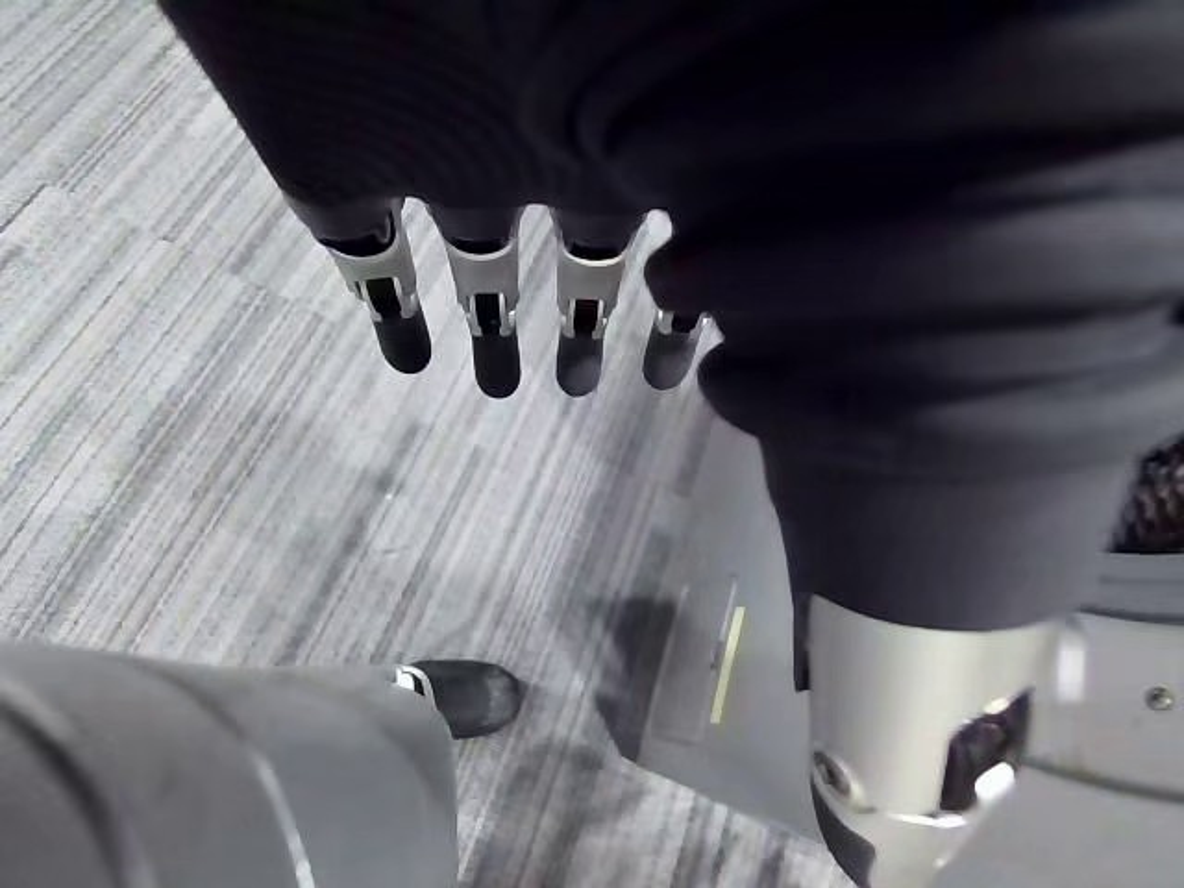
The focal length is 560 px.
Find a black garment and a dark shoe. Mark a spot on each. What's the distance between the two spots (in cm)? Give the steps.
Black garment: at (922, 202), depth: about 4.8 cm
Dark shoe: at (478, 694), depth: about 45.5 cm
Difference across the image: about 24.9 cm
Depth difference = 45.5 - 4.8 = 40.7 cm
Total distance = sqrt(difference across the image^2 + depth difference^2) = sqrt(24.9^2 + 40.7^2) = 47.7 cm
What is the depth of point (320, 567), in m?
0.496
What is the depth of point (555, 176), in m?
0.074
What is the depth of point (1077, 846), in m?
0.177
